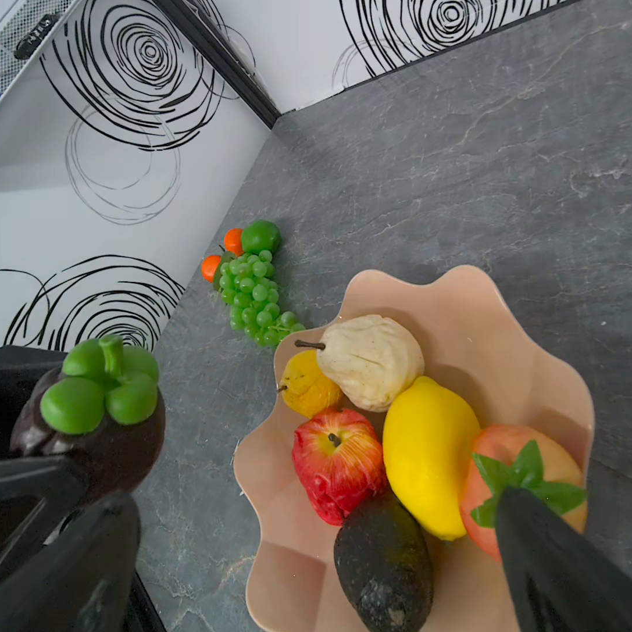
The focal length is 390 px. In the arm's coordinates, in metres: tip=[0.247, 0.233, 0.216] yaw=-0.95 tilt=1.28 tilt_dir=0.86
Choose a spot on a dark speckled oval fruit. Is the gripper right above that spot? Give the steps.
Dark speckled oval fruit: at (384, 566)
Where the gripper would land: (547, 587)
Error right in the picture ≈ -0.055 m
Error up in the picture ≈ 0.007 m
Picture right, in the arm's axes = (cos(yaw), sin(yaw)) = (cos(-0.95), sin(-0.95)) = (0.582, -0.813)
Picture up, in the arm's axes = (-sin(yaw), cos(yaw)) = (0.813, 0.582)
Move = error right × picture right + error up × picture up = -0.055 × (0.582, -0.813) + 0.007 × (0.813, 0.582) = (-0.026, 0.049) m
Goal = tip + move = (0.247, 0.233) + (-0.026, 0.049) = (0.221, 0.282) m
Length of the move = √((-0.026)² + 0.049²) = 0.055 m
Lined up (within 0.02 m)? 0.055 ≥ 0.02, so no
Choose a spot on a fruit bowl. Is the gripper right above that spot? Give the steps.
Fruit bowl: at (485, 359)
Where the gripper would land: (547, 587)
Error right in the picture ≈ 0.013 m (as if seen from straight overhead; perspective puts the point's pixel left of the landing spot)
Error up in the picture ≈ 0.118 m
Picture right, in the arm's axes = (cos(yaw), sin(yaw)) = (cos(-0.95), sin(-0.95)) = (0.582, -0.813)
Picture up, in the arm's axes = (-sin(yaw), cos(yaw)) = (0.813, 0.582)
Move = error right × picture right + error up × picture up = 0.013 × (0.582, -0.813) + 0.118 × (0.813, 0.582) = (0.103, 0.058) m
Goal = tip + move = (0.247, 0.233) + (0.103, 0.058) = (0.350, 0.291) m
Length of the move = √(0.103² + 0.058²) = 0.118 m
Lined up (within 0.02 m)? 0.118 ≥ 0.02, so no
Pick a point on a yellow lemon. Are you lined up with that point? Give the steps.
Yellow lemon: at (430, 429)
Where the gripper would land: (547, 587)
Error right in the picture ≈ -0.021 m
Error up in the picture ≈ 0.068 m
Picture right, in the arm's axes = (cos(yaw), sin(yaw)) = (cos(-0.95), sin(-0.95)) = (0.582, -0.813)
Picture up, in the arm's axes = (-sin(yaw), cos(yaw)) = (0.813, 0.582)
Move = error right × picture right + error up × picture up = -0.021 × (0.582, -0.813) + 0.068 × (0.813, 0.582) = (0.043, 0.057) m
Goal = tip + move = (0.247, 0.233) + (0.043, 0.057) = (0.290, 0.290) m
Length of the move = √(0.043² + 0.057²) = 0.071 m
Lined up (within 0.02 m)? 0.071 ≥ 0.02, so no
